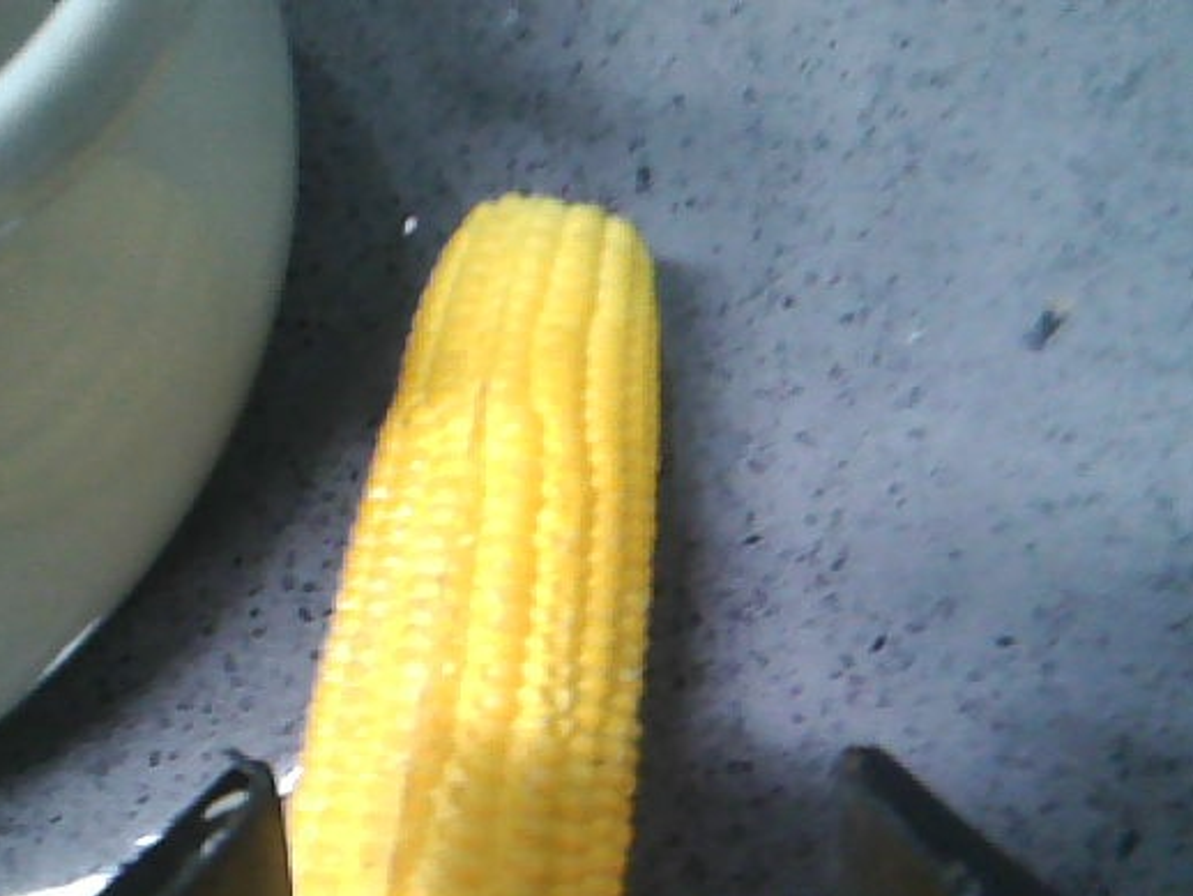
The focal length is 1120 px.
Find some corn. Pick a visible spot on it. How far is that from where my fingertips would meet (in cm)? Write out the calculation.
Where the fingertips would meet: at (559, 835), depth ≈ 11.7 cm
Corn: at (459, 823), depth ≈ 15.1 cm
Ahead = object depth - fingertip depth = 15.1 - 11.7 = 3.4 cm
Right of the fingertips ≈ -1.3 cm
Down from the fingertips ≈ 0.8 cm
Straight-line distance = √(ahead² + right² + down²) = √(3.4² + (-1.3)² + 0.8²) = 3.7 cm
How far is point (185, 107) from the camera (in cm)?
15.8
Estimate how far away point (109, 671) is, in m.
0.211
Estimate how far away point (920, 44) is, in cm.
22.3
